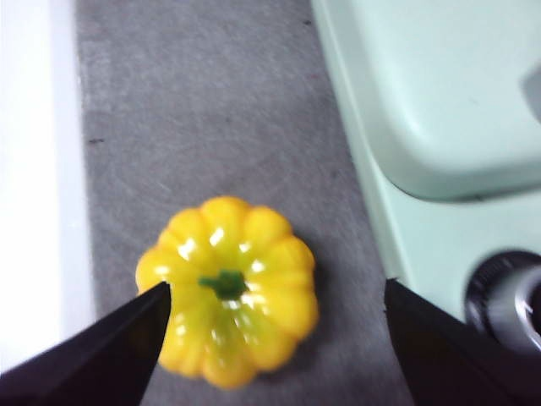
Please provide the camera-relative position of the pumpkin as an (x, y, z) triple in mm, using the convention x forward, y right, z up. (156, -21, -35)
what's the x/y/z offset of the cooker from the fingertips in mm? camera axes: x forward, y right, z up (16, 82, -6)
